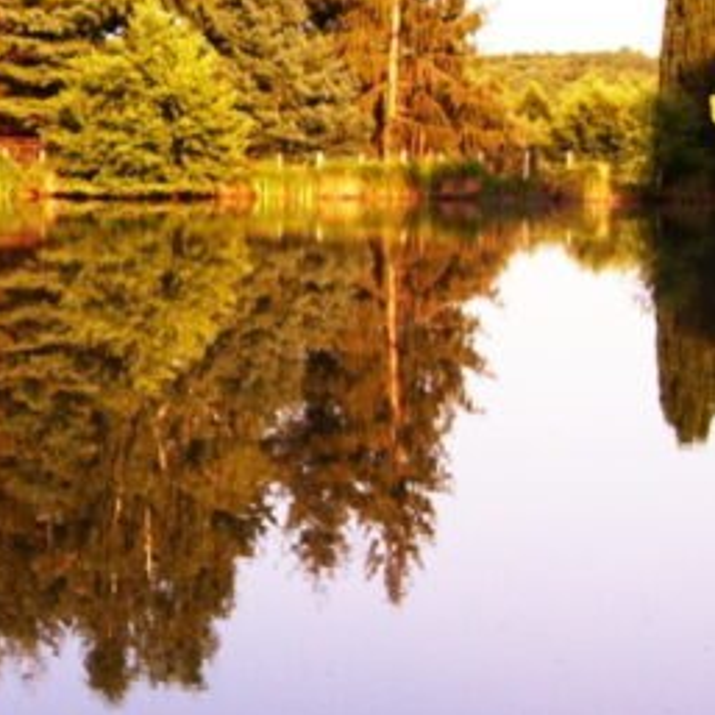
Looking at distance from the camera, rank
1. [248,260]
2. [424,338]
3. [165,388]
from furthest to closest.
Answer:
[248,260] → [424,338] → [165,388]

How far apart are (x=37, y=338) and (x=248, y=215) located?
25.0 m

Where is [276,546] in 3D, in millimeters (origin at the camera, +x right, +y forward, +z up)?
(-431, 9943, -1013)

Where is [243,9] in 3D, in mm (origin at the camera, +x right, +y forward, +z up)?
(-2877, 46950, 8744)

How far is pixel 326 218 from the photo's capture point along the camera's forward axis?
42559 millimetres

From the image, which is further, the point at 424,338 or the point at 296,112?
the point at 296,112

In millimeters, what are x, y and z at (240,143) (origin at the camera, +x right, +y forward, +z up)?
(-2766, 44043, 5062)

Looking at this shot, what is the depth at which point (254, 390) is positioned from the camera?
15229mm

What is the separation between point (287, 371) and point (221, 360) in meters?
0.73

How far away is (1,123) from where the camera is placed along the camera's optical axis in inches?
1851

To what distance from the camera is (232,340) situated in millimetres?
18257

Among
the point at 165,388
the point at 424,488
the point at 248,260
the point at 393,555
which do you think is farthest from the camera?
the point at 248,260

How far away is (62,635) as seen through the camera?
8051 mm

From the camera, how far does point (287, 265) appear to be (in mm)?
27364

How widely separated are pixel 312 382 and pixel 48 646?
8064 millimetres

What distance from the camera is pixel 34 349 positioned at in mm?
16958

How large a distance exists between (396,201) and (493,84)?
28.4ft

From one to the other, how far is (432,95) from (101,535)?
1815 inches

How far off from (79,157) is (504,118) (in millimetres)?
17392

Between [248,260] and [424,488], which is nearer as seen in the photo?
[424,488]

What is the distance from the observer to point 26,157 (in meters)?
46.6

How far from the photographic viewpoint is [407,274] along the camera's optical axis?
88.5ft

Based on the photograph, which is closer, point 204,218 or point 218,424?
point 218,424
